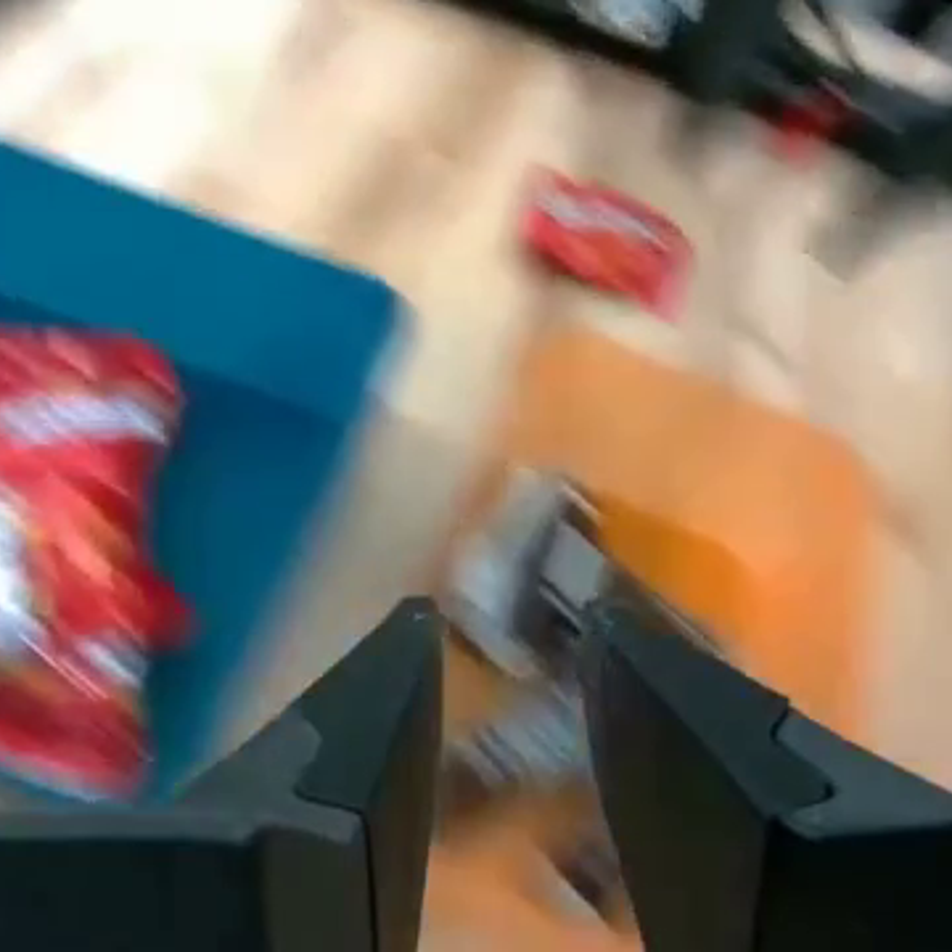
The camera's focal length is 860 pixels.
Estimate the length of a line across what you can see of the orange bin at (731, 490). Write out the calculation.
Actual size ~ 13.5 cm
Edge pixels: (517, 389), (869, 605)
Apparent size = sqrt((869 - 517)**2 + (605 - 389)**2) = 413 px
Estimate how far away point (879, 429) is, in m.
0.395
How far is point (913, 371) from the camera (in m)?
0.424
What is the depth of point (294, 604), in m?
0.291
